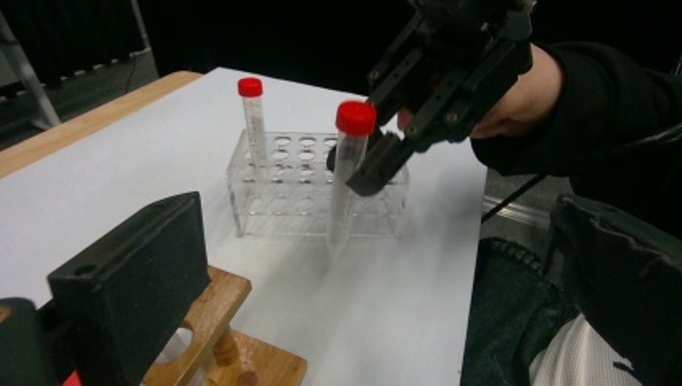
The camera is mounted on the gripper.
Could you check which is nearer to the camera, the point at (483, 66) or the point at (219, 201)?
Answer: the point at (483, 66)
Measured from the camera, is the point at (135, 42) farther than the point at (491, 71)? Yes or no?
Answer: yes
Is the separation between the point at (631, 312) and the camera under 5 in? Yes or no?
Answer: yes
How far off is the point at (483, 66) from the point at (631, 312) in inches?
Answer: roughly 5.8 in
